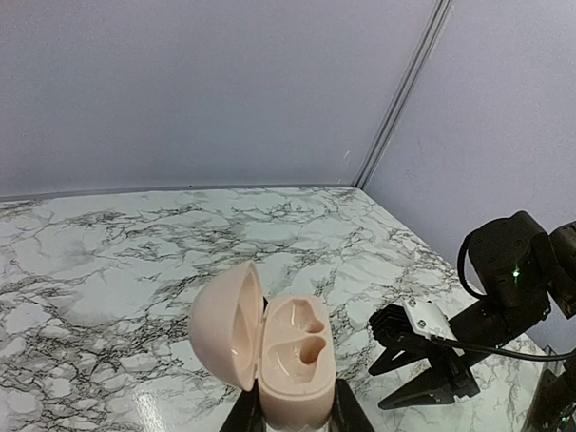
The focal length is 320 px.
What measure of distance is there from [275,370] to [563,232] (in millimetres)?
301

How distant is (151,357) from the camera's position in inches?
11.79

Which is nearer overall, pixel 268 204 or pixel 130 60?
pixel 130 60

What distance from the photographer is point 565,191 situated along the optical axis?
1.773 feet

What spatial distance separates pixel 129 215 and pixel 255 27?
0.399 m

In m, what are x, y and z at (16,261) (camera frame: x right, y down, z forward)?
(-0.358, 0.056, 0.315)

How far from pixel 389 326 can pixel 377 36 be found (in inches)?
27.59

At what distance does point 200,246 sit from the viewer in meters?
0.482

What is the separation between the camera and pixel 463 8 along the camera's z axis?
673mm

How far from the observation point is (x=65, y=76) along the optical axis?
15.05 inches

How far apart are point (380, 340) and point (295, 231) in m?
0.381

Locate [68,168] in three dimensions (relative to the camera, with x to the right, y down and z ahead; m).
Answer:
(-0.383, -0.085, 0.468)

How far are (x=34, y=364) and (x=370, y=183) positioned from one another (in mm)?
943

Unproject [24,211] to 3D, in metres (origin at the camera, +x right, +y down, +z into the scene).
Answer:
(-0.414, -0.010, 0.386)

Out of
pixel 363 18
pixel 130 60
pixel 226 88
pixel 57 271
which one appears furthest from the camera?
pixel 363 18

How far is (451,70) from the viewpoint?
734 mm

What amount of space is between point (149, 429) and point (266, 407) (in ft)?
0.811

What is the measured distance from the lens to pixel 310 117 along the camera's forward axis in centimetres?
72.6

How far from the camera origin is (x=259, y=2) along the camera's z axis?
0.491 meters

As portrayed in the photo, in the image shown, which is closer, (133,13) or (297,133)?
(133,13)

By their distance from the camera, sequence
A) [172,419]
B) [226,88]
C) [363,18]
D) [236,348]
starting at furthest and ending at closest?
[363,18] → [226,88] → [172,419] → [236,348]

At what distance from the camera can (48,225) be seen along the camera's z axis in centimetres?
39.0

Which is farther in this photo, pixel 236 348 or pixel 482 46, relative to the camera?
pixel 482 46
